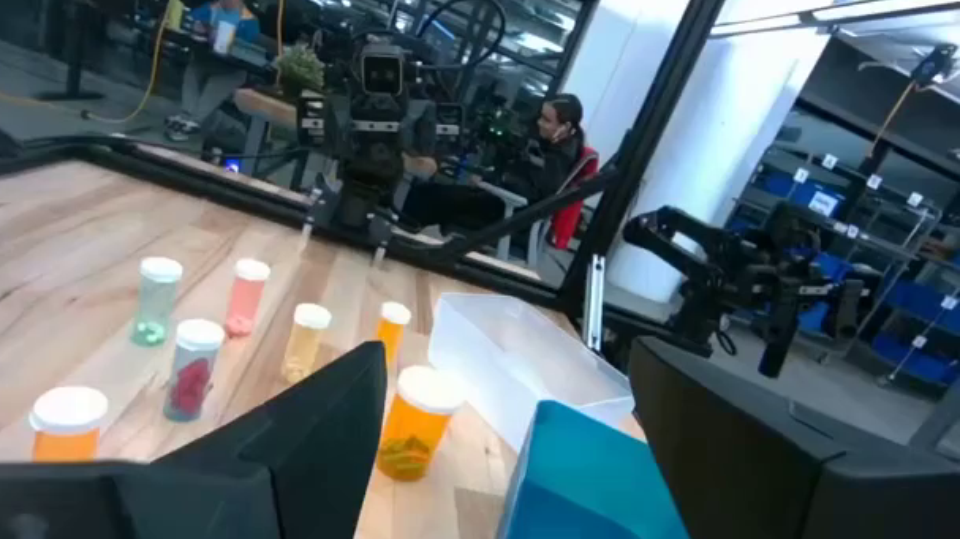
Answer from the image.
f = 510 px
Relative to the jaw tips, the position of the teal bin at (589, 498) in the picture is lower.
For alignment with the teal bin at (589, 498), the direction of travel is right.
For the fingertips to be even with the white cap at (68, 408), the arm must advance 9cm.
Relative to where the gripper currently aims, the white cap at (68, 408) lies 18cm to the left and 8cm down.
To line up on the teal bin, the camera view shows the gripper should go down.
